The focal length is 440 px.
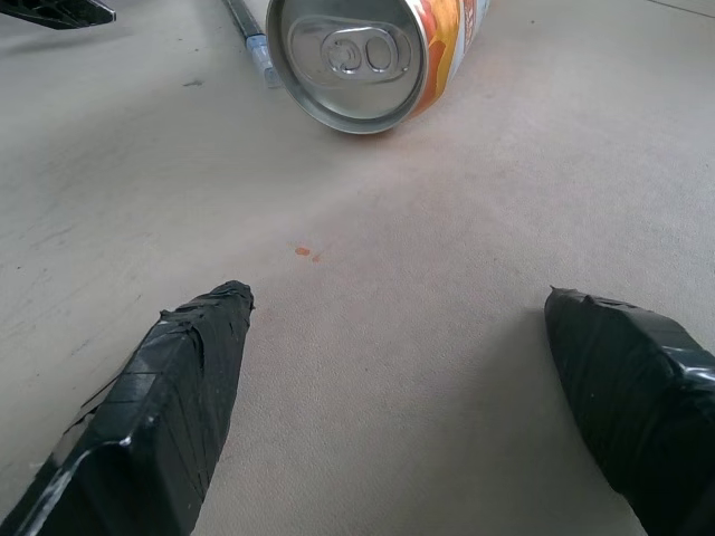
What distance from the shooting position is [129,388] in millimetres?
60

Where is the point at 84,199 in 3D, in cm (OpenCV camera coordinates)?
(-9.0, -2.3, 14.5)

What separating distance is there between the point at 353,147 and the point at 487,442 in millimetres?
101

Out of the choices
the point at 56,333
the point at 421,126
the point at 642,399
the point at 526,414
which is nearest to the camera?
the point at 642,399

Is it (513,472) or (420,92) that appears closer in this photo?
(513,472)

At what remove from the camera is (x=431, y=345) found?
98 millimetres

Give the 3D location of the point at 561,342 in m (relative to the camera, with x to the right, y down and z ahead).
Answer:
(0.043, 0.015, 0.090)

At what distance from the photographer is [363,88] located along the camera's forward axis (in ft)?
0.44

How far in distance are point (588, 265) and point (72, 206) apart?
157 mm

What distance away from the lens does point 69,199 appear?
0.15 metres

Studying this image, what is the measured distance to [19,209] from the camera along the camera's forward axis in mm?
146

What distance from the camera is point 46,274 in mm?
125

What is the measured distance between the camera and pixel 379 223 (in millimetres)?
124

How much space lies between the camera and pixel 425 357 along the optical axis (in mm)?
96

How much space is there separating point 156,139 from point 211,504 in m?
0.13

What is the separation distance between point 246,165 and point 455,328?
0.294ft

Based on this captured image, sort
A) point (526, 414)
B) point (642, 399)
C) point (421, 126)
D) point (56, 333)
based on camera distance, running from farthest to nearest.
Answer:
point (421, 126), point (56, 333), point (526, 414), point (642, 399)

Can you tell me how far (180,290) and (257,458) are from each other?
0.05 m

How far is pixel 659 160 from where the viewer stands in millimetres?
131

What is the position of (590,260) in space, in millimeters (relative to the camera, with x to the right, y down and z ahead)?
(59, -2, 110)

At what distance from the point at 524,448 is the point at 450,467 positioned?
0.049 feet

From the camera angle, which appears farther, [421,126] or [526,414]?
[421,126]

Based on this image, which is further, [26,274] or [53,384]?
[26,274]
